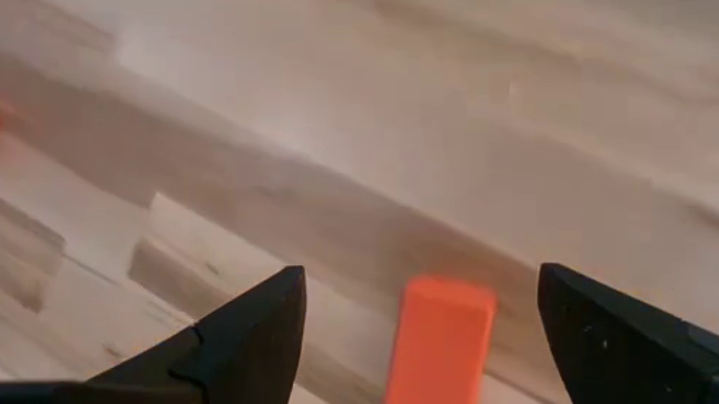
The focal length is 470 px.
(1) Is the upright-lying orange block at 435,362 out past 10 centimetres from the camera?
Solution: yes
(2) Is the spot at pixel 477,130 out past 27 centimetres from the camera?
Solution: no
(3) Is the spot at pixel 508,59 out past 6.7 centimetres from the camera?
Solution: yes
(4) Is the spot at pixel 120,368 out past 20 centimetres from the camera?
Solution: no
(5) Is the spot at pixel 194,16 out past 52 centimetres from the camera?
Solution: no
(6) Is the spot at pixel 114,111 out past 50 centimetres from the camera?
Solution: no
